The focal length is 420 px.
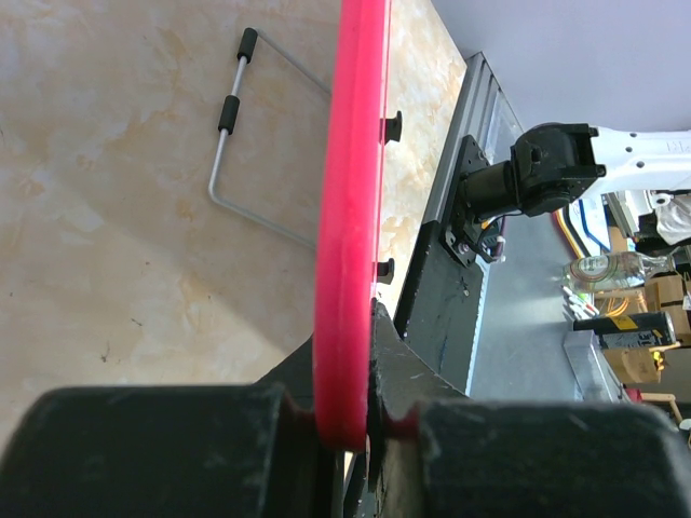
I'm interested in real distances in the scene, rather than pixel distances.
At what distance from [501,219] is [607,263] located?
0.296 meters

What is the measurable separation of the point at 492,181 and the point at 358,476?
1.158 feet

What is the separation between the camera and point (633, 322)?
703 mm

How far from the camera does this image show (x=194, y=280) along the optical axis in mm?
256

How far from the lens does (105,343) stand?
0.214m

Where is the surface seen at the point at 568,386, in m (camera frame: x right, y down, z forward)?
(0.370, 0.217, 0.712)

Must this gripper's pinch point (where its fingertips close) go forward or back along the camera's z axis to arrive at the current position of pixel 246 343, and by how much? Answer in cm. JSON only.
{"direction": "forward", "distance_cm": 12.4}

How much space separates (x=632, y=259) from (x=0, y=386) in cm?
84.2

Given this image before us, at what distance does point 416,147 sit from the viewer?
19.06 inches

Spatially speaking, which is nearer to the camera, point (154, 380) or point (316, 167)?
point (154, 380)

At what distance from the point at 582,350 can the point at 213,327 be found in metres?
0.678

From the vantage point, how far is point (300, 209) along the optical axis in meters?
0.333

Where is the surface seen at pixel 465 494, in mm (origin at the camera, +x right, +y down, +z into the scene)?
(8, 16, 29)

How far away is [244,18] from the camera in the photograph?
0.327 metres

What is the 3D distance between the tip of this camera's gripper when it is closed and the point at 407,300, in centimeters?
26.8

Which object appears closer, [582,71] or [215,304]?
[215,304]

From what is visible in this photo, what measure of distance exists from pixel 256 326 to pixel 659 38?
74.6 centimetres

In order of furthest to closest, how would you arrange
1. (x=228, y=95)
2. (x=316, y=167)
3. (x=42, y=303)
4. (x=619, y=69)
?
(x=619, y=69), (x=316, y=167), (x=228, y=95), (x=42, y=303)

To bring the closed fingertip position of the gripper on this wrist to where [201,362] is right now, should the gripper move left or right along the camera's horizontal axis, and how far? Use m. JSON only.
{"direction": "left", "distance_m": 0.090}

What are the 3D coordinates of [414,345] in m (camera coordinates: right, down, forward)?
(0.059, 0.081, 0.398)

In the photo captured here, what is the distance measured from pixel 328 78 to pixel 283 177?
0.416 feet

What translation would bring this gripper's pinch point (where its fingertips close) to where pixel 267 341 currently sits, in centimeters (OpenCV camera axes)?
(-5.8, 3.6, 13.6)

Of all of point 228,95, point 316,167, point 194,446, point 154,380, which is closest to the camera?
point 194,446

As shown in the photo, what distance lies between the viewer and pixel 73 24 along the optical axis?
9.10 inches

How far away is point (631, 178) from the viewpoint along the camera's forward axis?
1.415ft

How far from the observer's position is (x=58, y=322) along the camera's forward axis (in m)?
0.200
